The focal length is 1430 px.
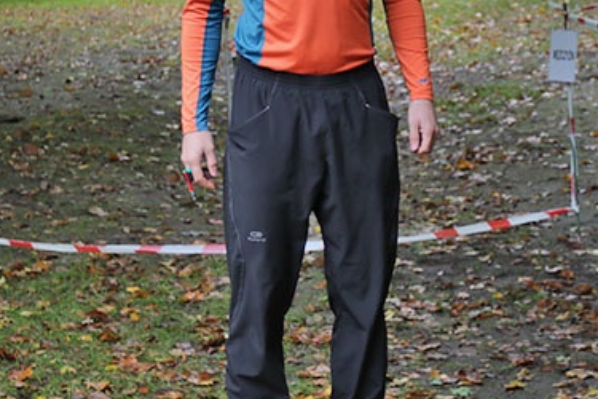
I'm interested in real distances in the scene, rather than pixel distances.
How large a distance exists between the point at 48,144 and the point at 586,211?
4957mm

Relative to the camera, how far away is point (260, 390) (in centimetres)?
445

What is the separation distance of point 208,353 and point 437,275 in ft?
6.20

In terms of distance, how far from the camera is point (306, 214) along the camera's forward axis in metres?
4.39

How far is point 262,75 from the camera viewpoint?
4268 millimetres

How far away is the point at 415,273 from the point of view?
27.3 ft

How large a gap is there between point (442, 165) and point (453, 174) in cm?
45

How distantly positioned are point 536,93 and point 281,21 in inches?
416

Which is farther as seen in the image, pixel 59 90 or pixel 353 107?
pixel 59 90

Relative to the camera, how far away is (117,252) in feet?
28.2

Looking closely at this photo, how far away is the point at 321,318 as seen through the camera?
745cm

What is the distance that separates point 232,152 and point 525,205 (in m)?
5.91

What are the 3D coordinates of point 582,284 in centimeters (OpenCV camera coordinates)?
(155, 47, 779)

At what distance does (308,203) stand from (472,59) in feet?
43.0

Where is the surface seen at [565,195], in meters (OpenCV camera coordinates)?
(1.90, -0.03, 10.14)

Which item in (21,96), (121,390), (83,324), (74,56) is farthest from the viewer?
(74,56)

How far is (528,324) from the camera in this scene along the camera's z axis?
7.13 metres

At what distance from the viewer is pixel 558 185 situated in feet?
34.3

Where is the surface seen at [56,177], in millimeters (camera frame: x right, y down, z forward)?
(-1846, -168, 11088)

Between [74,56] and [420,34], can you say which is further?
[74,56]

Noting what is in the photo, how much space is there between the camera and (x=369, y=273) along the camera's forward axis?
14.3ft

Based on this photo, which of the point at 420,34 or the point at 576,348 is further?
the point at 576,348

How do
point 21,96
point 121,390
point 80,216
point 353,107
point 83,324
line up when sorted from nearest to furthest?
1. point 353,107
2. point 121,390
3. point 83,324
4. point 80,216
5. point 21,96
